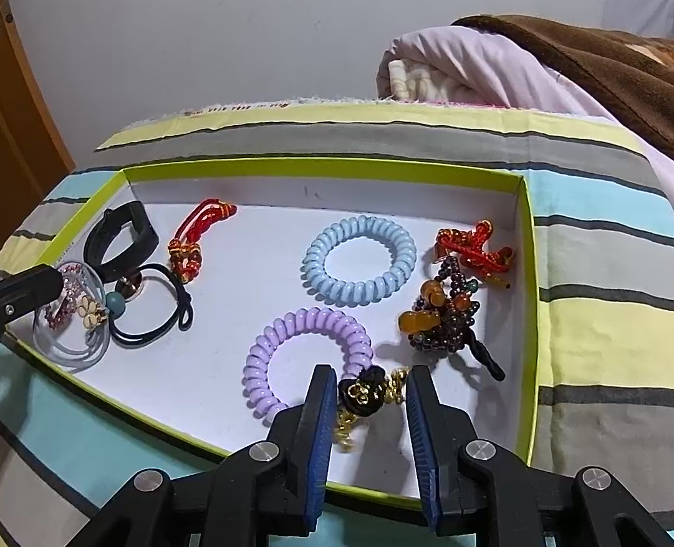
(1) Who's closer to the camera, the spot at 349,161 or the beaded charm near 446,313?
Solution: I'd say the beaded charm near 446,313.
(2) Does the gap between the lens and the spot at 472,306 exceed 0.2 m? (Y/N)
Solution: N
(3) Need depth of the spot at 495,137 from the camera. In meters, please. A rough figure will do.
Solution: Depth: 0.25 m.
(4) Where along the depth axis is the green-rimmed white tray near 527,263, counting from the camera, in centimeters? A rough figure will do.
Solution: Looks like 14 cm.
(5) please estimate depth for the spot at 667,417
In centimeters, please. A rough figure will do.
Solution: It's about 10 cm away.
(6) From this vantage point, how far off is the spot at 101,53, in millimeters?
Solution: 891 mm or so.
